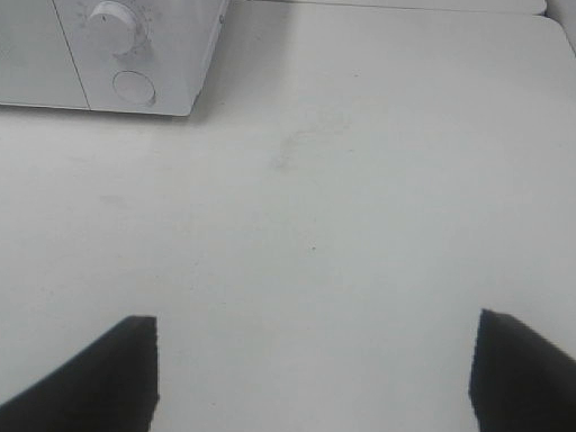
The camera sees the surface at (176, 86) at a depth of fifty centimetres.
The depth at the surface at (447, 219) is forty-seven centimetres.
Out of the surface at (125, 222) and the surface at (464, 87), the one further from the camera is the surface at (464, 87).
